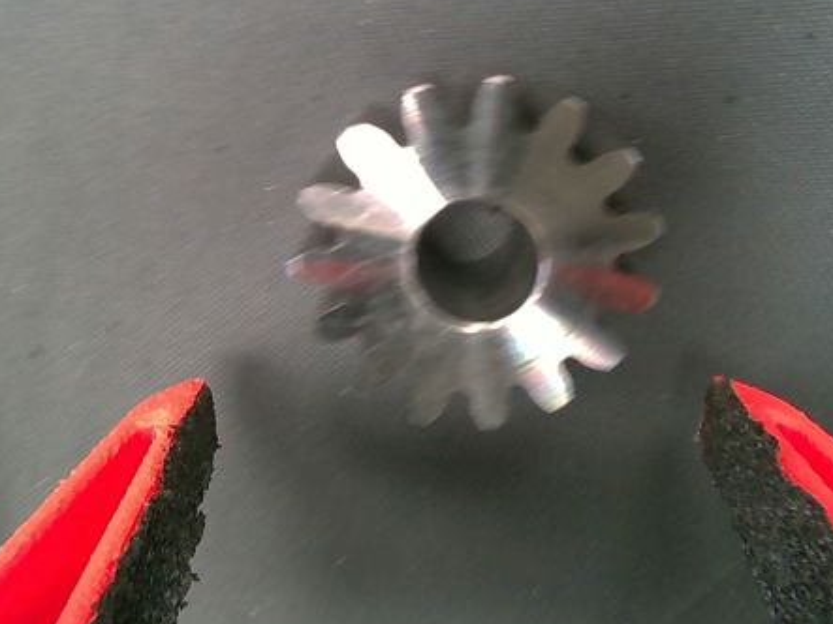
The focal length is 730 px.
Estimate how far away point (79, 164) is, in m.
0.106
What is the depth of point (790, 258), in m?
0.106
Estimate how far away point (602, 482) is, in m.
0.116
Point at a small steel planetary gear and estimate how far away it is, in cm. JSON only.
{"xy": [469, 262], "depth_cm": 10.7}
